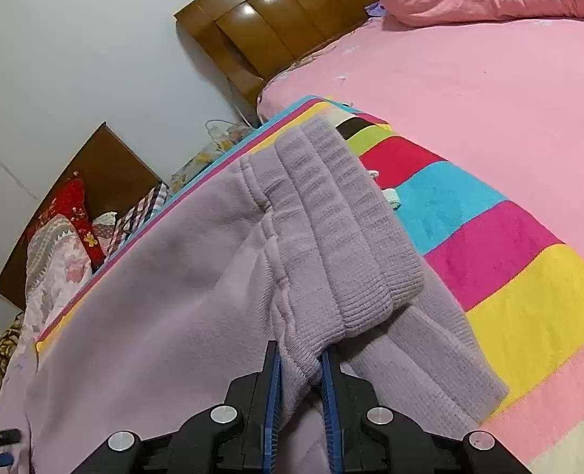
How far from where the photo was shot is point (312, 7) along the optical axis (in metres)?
1.216

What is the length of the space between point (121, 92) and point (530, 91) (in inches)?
65.33

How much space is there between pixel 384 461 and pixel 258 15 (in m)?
1.558

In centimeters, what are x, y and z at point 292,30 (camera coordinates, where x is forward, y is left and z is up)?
(125.3, 0.1, 91.4)

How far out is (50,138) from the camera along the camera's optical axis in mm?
1378

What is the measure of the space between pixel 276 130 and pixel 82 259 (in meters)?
1.188

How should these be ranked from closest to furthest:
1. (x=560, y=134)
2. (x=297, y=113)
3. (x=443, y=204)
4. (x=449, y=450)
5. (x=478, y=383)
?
(x=449, y=450) < (x=478, y=383) < (x=443, y=204) < (x=560, y=134) < (x=297, y=113)

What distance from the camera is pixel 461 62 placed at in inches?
18.53

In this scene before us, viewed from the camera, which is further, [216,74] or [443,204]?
[216,74]

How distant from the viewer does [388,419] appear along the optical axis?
7.0 centimetres

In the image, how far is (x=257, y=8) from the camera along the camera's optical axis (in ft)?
3.955

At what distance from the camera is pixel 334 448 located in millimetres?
65

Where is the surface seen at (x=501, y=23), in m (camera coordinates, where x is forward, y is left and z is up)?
(0.517, -0.462, 0.500)

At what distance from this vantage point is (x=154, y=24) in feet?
4.120

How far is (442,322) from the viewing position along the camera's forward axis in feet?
0.367

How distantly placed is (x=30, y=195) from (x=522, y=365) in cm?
215.0

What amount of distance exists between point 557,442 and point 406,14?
3.540 ft

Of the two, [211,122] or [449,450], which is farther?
[211,122]

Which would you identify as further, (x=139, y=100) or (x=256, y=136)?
(x=139, y=100)

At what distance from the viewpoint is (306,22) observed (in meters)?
1.242

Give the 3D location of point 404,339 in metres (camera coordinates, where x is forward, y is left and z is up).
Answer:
(0.112, -0.041, -0.037)

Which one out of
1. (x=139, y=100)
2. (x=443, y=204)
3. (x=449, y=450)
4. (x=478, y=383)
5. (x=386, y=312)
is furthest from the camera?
(x=139, y=100)

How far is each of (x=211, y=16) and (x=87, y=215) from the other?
1.121 metres
